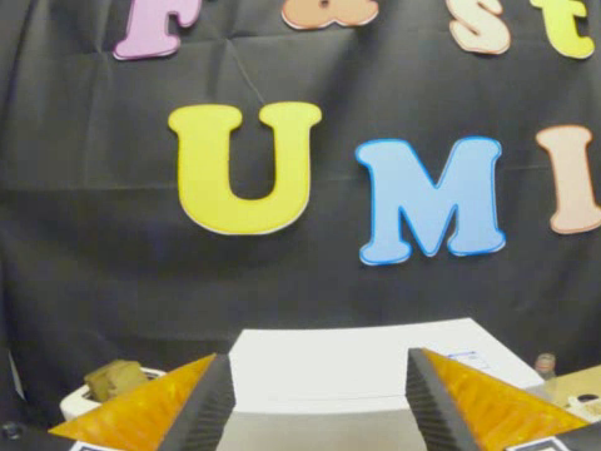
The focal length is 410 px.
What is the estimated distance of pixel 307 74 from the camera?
901 mm

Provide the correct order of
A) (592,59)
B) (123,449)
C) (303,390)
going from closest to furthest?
(123,449) < (303,390) < (592,59)

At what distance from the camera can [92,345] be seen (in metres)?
0.83

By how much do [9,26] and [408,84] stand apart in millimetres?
1121

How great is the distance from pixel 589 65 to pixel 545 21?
20.9cm

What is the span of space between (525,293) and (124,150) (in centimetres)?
103.7

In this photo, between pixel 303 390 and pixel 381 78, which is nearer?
pixel 303 390

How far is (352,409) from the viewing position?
17.12 inches

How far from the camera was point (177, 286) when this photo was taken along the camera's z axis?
2.785 ft

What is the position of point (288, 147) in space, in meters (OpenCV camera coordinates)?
(-0.027, -0.198, 0.878)

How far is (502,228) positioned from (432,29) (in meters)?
0.62

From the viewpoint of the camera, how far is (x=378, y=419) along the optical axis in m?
0.43

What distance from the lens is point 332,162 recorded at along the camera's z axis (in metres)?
0.89

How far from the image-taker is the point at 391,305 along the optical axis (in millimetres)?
873

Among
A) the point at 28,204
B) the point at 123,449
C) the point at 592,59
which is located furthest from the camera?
the point at 592,59

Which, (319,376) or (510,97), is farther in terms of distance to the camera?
(510,97)

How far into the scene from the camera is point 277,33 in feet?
3.00

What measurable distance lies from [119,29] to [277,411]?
1.06 m

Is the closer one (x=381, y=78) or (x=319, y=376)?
(x=319, y=376)

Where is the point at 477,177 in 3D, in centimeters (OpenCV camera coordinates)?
(42.2, -12.2, 88.2)

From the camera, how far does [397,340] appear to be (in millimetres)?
650

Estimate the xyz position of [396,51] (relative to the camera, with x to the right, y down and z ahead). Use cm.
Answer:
(24.2, -49.3, 90.3)

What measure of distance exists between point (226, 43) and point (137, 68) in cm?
24.2
